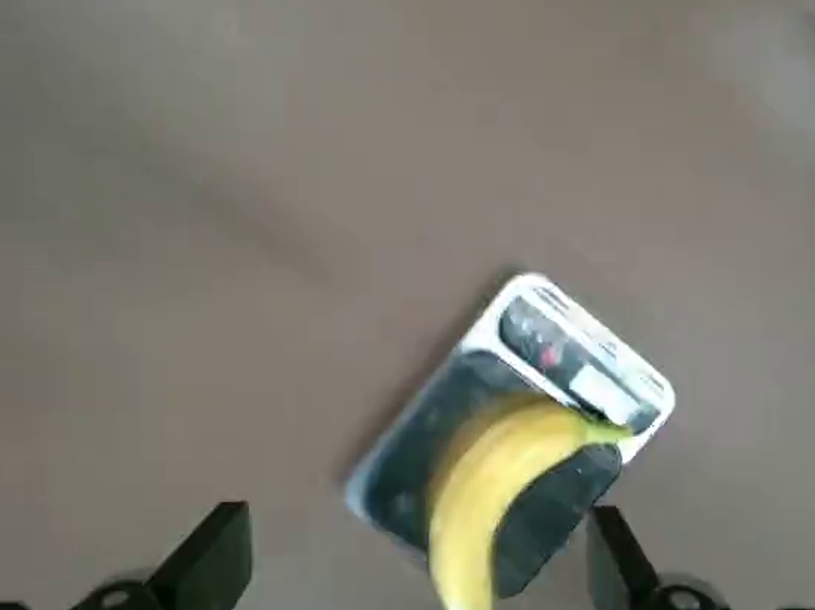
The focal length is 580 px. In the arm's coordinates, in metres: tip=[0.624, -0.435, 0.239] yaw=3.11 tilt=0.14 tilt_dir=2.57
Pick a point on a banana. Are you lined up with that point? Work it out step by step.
Banana: pixel (514, 440)
Going straight down, the gripper lands at: (402, 331)
Gap right in the image ≈ 0.063 m
Gap up in the image ≈ -0.054 m
Image right, in the arm's axes = (cos(yaw), sin(yaw)) = (cos(3.11), sin(3.11)) = (-1.000, 0.032)
Image up, in the arm's axes = (-sin(yaw), cos(yaw)) = (-0.032, -1.000)
Move = gap right × image right + gap up × image up = 0.063 × (-1.000, 0.032) + (-0.054) × (-0.032, -1.000) = (-0.061, 0.056) m
New position = tip + move = (0.624, -0.435) + (-0.061, 0.056) = (0.563, -0.379) m
Distance to move = √((-0.061)² + 0.056²) = 0.083 m
Lined up (within 0.02 m)? 0.083 ≥ 0.02, so no
